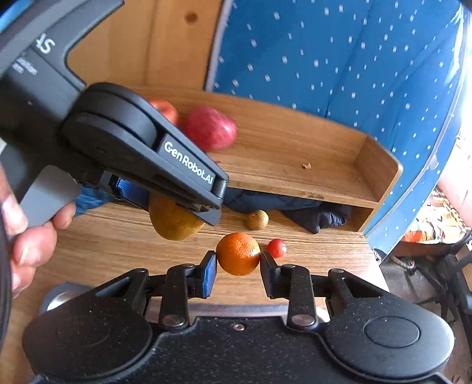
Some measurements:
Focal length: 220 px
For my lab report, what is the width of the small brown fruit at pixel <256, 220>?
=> Approx. 2.9cm
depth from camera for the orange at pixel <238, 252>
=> Approx. 13.2cm
